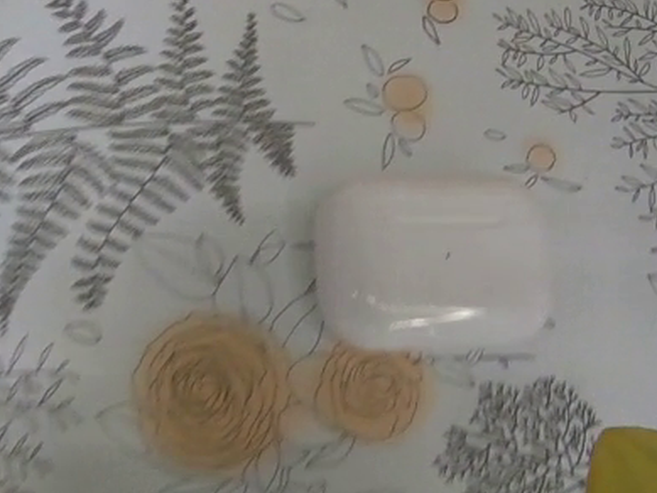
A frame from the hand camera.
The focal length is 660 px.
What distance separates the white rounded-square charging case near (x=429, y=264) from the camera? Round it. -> About 16 cm.
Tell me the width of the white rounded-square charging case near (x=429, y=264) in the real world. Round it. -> About 6 cm.
